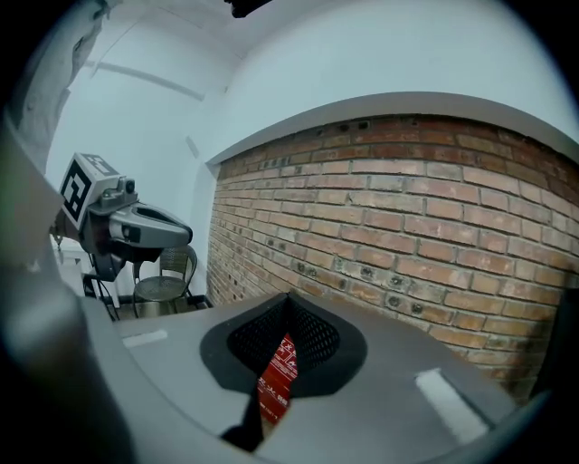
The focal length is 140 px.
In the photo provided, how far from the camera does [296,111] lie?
42.8 cm

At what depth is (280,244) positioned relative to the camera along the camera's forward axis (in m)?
0.629

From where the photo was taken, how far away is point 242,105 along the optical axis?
73.8cm

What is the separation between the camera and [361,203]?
416mm

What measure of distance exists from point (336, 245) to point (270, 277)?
37.0 centimetres

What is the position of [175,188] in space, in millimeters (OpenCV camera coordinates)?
(-1002, -342, 984)

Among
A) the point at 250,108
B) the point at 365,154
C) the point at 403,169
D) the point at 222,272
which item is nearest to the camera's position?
the point at 403,169

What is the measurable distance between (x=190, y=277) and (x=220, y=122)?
51.10 inches

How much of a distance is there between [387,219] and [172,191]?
1.487 meters

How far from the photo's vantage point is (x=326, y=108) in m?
0.368

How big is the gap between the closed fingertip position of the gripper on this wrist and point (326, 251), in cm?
40.6

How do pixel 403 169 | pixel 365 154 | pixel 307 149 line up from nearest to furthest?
1. pixel 403 169
2. pixel 365 154
3. pixel 307 149

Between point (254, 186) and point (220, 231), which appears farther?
point (220, 231)

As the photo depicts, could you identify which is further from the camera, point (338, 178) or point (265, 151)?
point (265, 151)

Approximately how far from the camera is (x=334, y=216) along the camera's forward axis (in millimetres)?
474

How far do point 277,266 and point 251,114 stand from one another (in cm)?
83.6

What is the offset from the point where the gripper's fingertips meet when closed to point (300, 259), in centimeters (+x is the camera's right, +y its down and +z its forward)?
(5.5, 8.3, 44.7)

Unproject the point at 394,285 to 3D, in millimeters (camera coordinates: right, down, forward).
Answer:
(317, 175, 331)

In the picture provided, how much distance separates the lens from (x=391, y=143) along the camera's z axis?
1.153 feet

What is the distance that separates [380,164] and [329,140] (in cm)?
23.6

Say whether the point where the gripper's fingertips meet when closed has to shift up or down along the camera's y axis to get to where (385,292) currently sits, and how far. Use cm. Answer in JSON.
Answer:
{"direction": "down", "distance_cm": 14.8}

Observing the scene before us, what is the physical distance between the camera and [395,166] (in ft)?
1.140

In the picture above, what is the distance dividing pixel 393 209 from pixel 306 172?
1.218ft

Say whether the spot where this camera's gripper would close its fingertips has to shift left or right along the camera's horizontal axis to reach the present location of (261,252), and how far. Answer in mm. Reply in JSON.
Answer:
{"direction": "left", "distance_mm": 137}

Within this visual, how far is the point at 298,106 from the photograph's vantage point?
0.424 meters

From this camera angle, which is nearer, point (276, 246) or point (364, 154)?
point (364, 154)

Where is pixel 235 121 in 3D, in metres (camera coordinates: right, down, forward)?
(-0.357, -0.700, 0.748)
